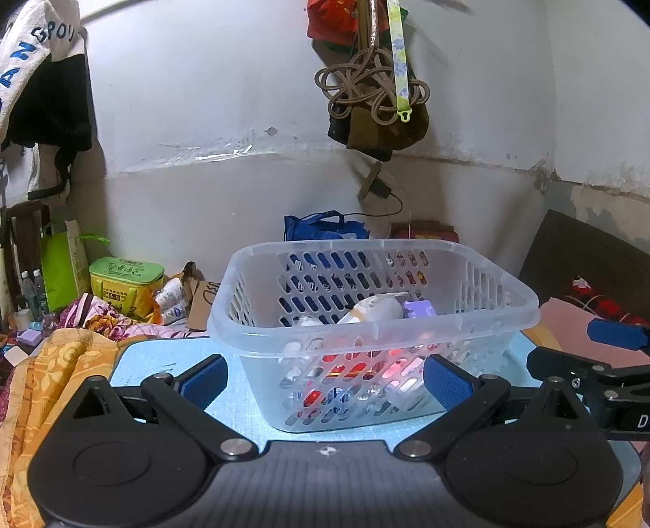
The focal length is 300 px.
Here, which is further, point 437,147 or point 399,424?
point 437,147

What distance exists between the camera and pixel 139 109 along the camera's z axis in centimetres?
74.3

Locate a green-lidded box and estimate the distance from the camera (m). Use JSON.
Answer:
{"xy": [123, 284], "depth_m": 0.821}

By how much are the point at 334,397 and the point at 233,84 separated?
958mm

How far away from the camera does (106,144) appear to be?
765 mm

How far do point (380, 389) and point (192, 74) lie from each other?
1035mm

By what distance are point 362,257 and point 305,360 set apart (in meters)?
0.189

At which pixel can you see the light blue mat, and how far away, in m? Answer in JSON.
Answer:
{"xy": [162, 358], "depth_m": 0.341}

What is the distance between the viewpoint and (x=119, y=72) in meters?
0.662

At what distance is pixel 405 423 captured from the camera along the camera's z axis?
266 mm

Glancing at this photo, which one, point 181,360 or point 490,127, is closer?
point 181,360

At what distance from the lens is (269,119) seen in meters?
0.838

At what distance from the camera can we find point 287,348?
0.182m

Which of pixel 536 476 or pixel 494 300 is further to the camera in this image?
pixel 494 300

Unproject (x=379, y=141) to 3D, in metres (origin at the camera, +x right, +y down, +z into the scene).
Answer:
(0.142, -0.379, 0.709)

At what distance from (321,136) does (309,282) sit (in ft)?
2.318

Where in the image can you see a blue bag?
(325, 227)

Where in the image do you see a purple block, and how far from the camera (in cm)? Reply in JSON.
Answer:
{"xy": [418, 308], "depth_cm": 36.3}

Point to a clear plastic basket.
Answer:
(365, 320)

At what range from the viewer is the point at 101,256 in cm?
91.7

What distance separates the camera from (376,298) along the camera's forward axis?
0.329 m

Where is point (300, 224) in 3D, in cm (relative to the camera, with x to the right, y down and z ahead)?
(-7.5, -19.6, 92.6)
